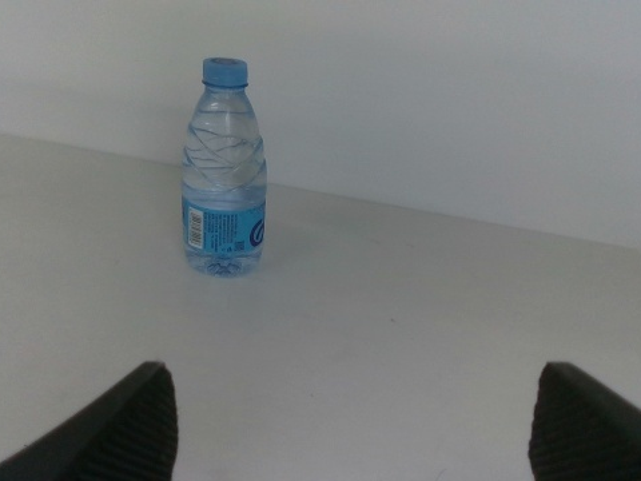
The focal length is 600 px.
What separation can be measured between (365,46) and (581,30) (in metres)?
0.197

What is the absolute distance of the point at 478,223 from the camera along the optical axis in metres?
0.639

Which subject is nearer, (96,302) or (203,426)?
(203,426)

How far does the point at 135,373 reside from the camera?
0.108 metres

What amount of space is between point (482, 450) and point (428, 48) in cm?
38.2

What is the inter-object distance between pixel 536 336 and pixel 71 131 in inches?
21.64

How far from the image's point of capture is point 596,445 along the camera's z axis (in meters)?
0.093

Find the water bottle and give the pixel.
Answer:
(225, 169)

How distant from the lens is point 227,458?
325mm

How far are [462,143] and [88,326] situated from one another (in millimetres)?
394

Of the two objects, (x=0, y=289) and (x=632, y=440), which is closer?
(x=632, y=440)

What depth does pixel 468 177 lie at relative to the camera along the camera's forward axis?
2.056ft

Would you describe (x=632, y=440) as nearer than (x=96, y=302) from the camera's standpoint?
Yes

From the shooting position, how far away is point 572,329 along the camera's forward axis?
0.473 m

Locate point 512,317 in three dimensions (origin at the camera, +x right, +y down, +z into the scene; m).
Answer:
(0.152, 0.061, 0.480)

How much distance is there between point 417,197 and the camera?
2.126ft

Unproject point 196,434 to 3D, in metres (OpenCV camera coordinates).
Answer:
(-0.068, 0.108, 0.337)

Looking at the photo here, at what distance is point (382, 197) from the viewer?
25.85 inches
